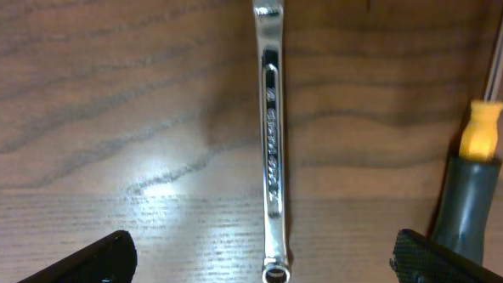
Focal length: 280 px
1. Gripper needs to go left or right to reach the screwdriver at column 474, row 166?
Right.
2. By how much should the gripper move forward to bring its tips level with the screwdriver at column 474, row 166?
About 1.2 in.
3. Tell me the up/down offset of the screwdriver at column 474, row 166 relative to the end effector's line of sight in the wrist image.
Up 0.7 in.
